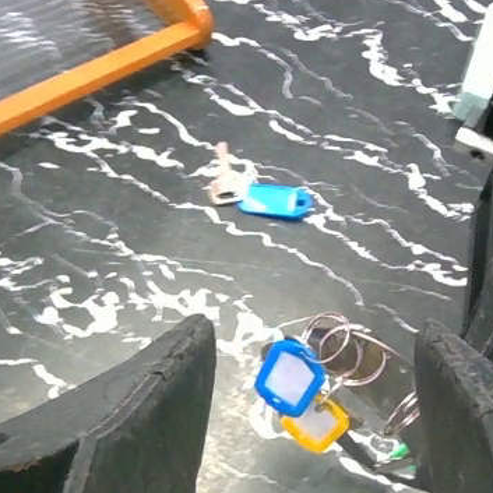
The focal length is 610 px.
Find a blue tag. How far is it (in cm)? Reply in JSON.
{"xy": [268, 200], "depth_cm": 39.4}
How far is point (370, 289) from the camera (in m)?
0.376
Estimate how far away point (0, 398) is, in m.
0.312
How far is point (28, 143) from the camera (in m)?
0.397
